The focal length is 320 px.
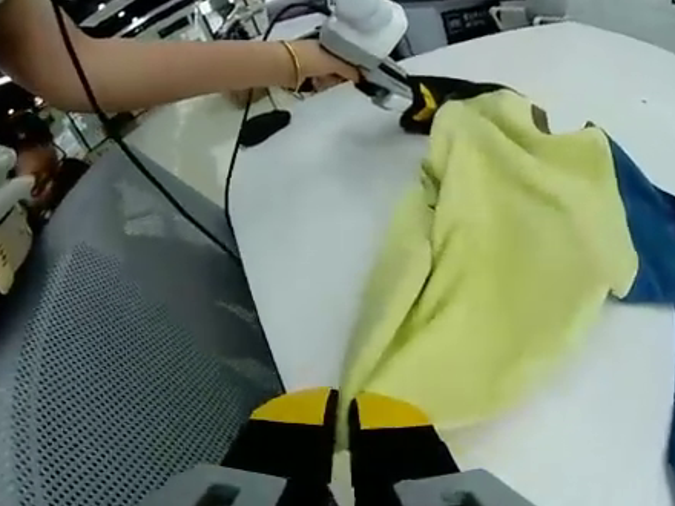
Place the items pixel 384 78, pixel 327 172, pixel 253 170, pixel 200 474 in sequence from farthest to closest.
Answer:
pixel 253 170
pixel 327 172
pixel 384 78
pixel 200 474

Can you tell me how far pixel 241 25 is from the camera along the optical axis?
3.33m

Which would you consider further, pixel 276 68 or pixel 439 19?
pixel 439 19

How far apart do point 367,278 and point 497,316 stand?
101mm

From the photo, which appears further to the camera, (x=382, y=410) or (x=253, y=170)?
(x=253, y=170)

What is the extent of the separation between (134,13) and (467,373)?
6.48m

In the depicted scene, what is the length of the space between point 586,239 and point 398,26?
0.794ft

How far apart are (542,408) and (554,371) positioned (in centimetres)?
2.4

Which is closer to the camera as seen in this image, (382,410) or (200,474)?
(200,474)

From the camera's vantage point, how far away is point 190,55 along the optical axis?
23.3cm

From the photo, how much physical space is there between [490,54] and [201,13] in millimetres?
6293

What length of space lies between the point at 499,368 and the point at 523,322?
0.03 m

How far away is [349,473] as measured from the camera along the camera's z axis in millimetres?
153

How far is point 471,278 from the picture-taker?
201 mm

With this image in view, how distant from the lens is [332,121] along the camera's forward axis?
1.535 ft

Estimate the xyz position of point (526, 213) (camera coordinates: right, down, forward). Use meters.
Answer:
(0.146, -0.029, 0.218)

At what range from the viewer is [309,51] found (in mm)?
267

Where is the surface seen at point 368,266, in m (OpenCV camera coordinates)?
(0.025, 0.010, 0.252)

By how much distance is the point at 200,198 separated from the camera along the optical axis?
0.36 meters

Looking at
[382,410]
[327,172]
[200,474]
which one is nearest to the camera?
[200,474]

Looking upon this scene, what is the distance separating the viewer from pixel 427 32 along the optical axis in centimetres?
179.4

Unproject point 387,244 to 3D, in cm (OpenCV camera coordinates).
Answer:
(3.9, -0.6, 25.2)

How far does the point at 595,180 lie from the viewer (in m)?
0.22
